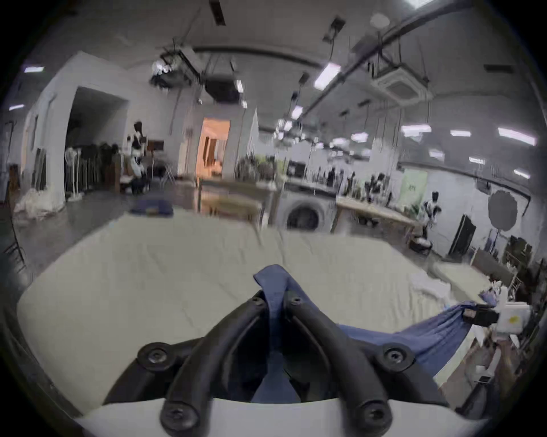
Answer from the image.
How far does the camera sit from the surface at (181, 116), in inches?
176.2 in
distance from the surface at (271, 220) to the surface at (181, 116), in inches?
225.5 in
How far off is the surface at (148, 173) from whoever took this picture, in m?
4.096 m
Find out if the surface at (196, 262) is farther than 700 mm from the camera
no
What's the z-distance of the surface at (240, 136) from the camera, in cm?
573.5 cm
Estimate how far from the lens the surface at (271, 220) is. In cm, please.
171.0 cm
